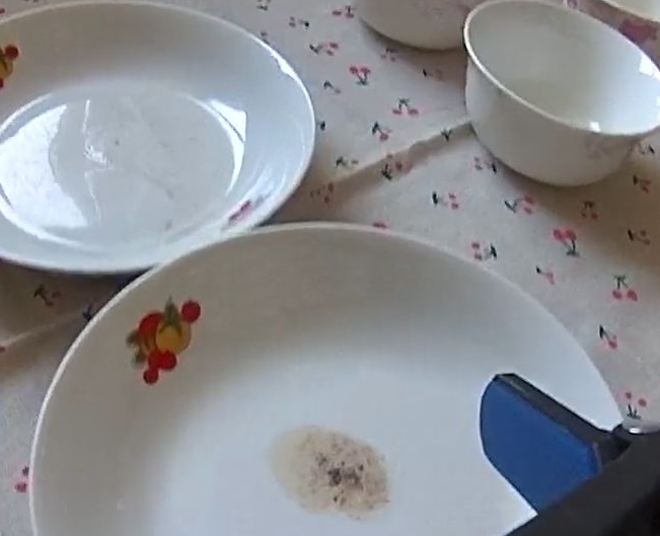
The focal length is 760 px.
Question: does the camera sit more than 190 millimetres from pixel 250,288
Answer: Yes.

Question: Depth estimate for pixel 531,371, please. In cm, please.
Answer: Approximately 25.6 centimetres.

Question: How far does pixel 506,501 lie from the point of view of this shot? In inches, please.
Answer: It's 9.7 inches away.

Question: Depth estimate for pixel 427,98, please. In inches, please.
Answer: Close to 15.8 inches.

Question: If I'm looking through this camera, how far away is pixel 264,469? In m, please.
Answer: Roughly 0.243 metres from the viewpoint.

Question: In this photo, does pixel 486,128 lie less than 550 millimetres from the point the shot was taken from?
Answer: Yes.

